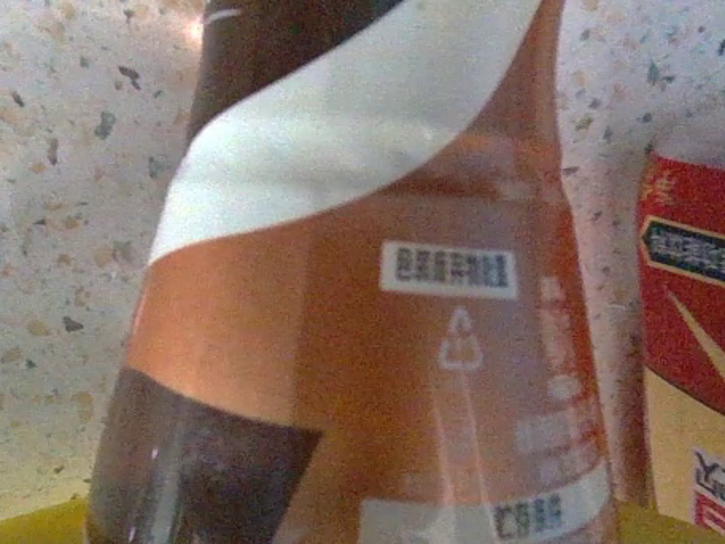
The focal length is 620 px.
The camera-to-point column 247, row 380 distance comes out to 0.054 meters.
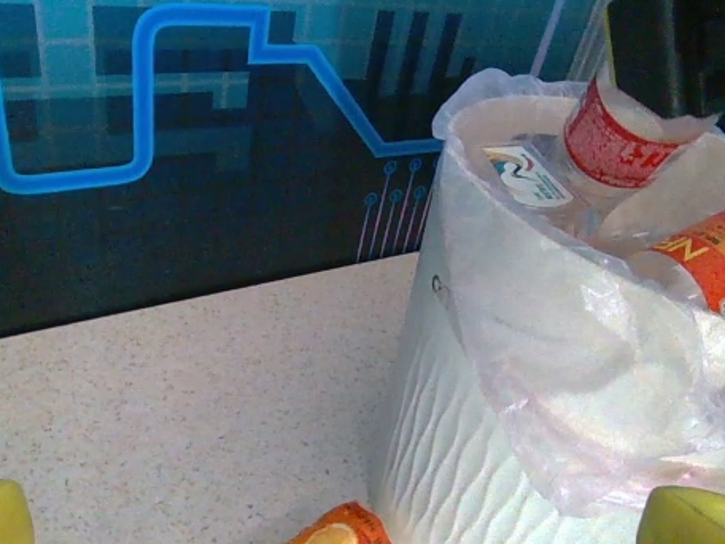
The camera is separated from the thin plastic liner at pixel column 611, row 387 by 0.254 meters.
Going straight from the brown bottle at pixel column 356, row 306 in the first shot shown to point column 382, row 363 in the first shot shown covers 0.005 meters.
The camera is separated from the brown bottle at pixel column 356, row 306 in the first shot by 0.055 meters.
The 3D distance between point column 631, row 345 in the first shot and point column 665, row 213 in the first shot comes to 0.034 meters.
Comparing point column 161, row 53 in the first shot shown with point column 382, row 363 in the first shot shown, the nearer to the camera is point column 382, row 363 in the first shot shown.
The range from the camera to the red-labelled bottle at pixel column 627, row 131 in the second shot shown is 0.324 meters.
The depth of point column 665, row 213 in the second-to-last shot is 0.098 meters.
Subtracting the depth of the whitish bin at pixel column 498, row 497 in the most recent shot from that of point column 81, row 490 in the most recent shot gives 0.112 meters.
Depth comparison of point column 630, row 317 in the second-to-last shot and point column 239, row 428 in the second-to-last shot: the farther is point column 630, row 317 in the second-to-last shot.
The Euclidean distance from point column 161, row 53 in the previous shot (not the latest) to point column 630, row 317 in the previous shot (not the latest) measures 0.094 meters.
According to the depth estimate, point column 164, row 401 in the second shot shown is 0.529 meters from the camera.
